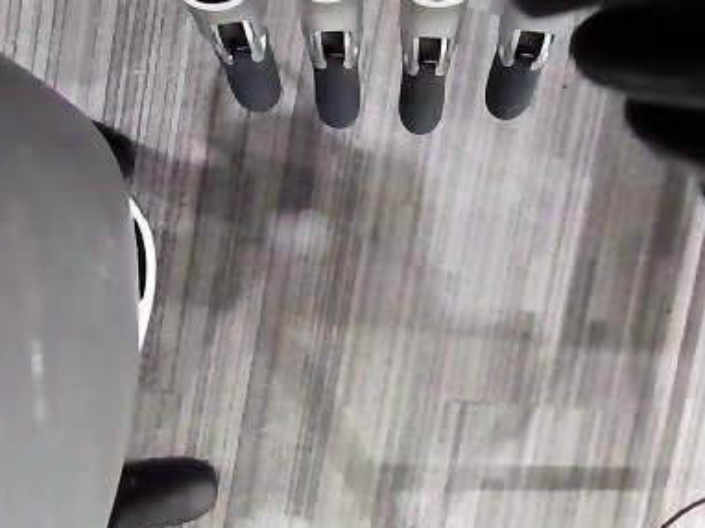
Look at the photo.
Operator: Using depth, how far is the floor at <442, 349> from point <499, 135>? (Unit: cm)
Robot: 25.2 cm.
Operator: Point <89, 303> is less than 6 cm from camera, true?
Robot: No.
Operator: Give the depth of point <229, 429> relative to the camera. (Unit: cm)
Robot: 59.8 cm.
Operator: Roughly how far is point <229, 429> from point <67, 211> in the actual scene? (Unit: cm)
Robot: 48.8 cm.
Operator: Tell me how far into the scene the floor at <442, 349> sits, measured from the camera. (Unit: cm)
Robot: 63.8 cm.
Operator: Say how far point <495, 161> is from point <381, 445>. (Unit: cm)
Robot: 34.6 cm.
